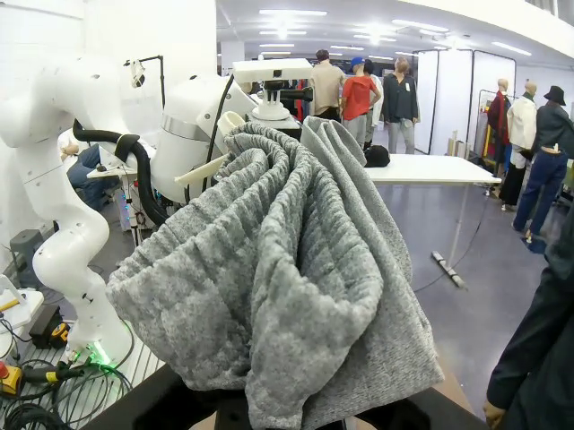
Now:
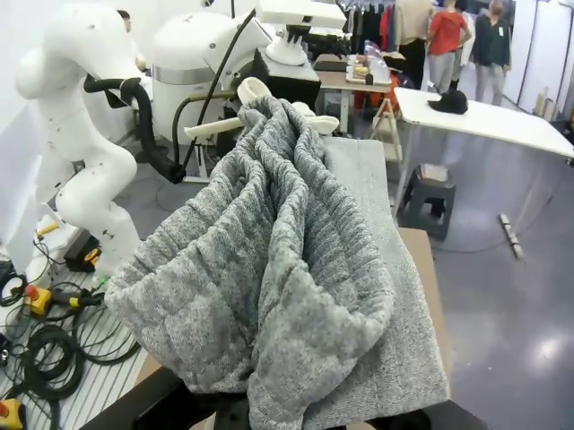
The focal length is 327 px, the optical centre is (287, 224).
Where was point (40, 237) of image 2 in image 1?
[1, 314]
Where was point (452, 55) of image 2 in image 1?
[364, 117]
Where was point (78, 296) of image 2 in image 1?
[55, 369]
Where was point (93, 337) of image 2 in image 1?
[77, 413]
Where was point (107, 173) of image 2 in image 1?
[84, 233]
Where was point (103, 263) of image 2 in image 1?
[79, 332]
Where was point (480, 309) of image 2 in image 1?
[436, 338]
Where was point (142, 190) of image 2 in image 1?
hidden
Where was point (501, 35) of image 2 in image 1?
[408, 90]
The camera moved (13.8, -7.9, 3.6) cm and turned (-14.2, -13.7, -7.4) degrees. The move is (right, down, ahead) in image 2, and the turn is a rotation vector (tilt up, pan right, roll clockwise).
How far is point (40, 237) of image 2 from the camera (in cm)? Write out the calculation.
In image 1: (1, 314)
Lens distortion: too large to triangulate
Depth ≈ 95.0 cm
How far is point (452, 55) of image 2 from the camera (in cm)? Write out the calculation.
In image 1: (364, 117)
Lens distortion: too large to triangulate
Depth ≈ 297.3 cm
